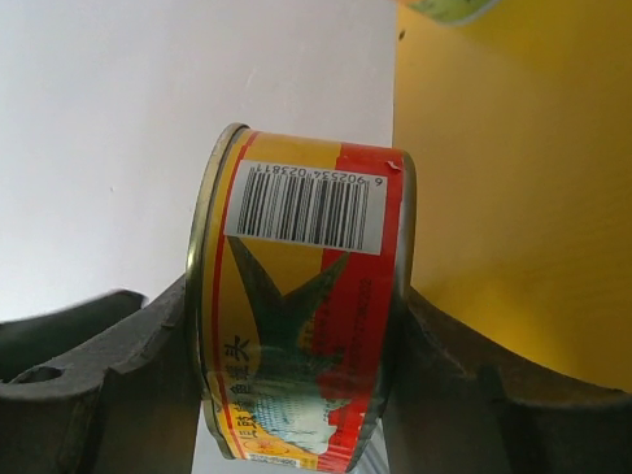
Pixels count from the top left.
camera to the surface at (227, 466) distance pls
Looking through the camera, the surface at (227, 466) is about 0.778 m away.
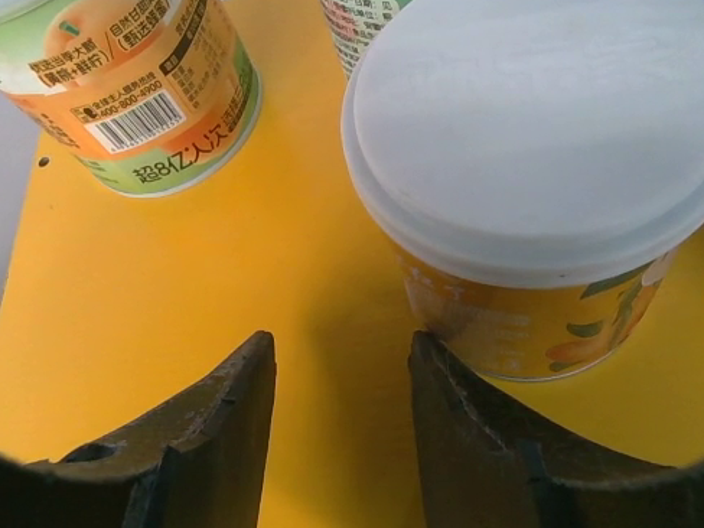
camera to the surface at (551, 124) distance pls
Looking through the camera, the surface at (551, 124) is about 0.086 m away.
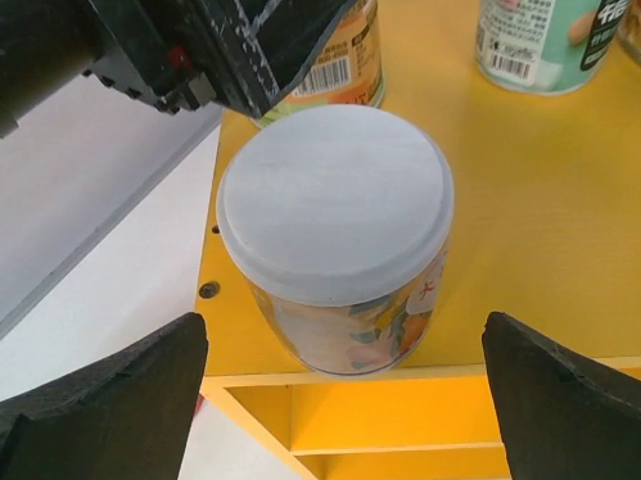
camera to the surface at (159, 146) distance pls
Looking through the camera, the surface at (159, 146) is about 0.787 m away.
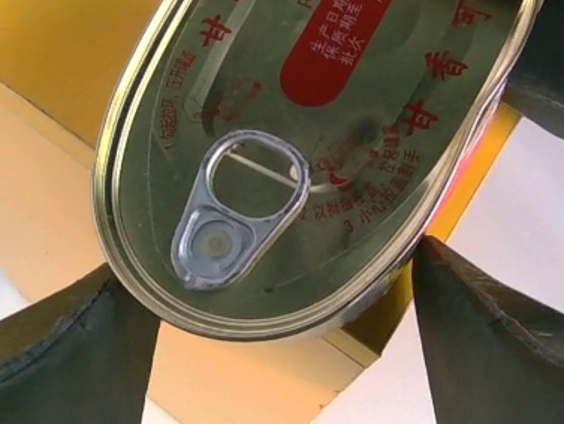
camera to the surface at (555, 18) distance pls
Looking through the camera, the surface at (555, 18) is about 0.154 m away.
